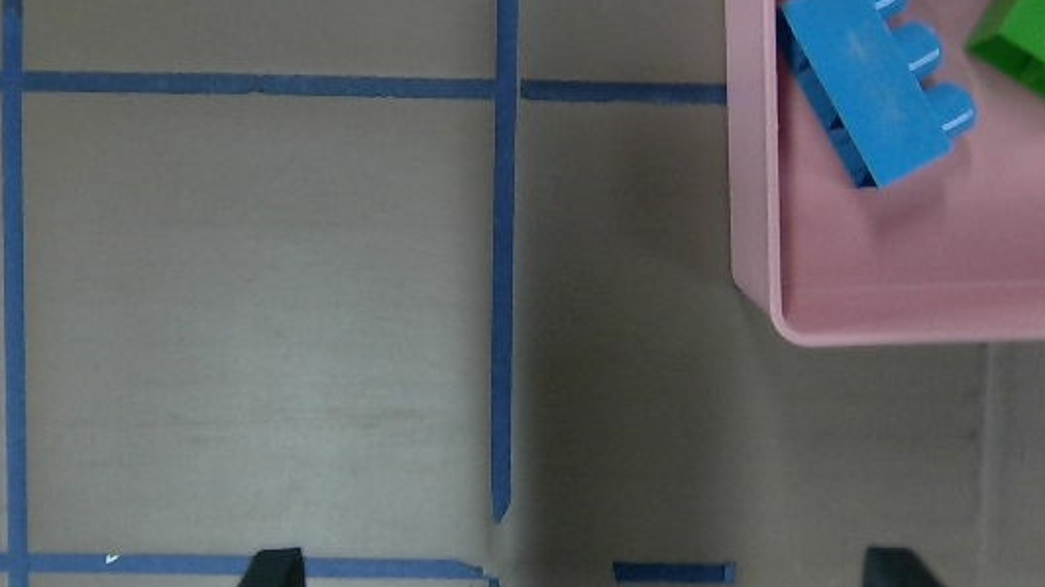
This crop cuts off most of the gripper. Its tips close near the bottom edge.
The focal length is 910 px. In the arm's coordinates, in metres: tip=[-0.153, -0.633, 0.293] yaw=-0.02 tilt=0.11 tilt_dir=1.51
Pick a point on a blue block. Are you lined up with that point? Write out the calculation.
Blue block: pixel (861, 69)
Spot straight below the gripper: (548, 350)
Error right in the image ≈ 0.140 m
Error up in the image ≈ 0.128 m
Image right, in the arm's axes = (cos(yaw), sin(yaw)) = (cos(-0.02), sin(-0.02)) = (1.000, -0.020)
Image up, in the arm's axes = (-sin(yaw), cos(yaw)) = (0.020, 1.000)
Move = error right × image right + error up × image up = 0.140 × (1.000, -0.020) + 0.128 × (0.020, 1.000) = (0.143, 0.125) m
Target = tip + move = (-0.153, -0.633) + (0.143, 0.125) = (-0.010, -0.508) m
Length of the move = √(0.143² + 0.125²) = 0.190 m
Lined up (within 0.02 m)? 0.190 ≥ 0.02, so no
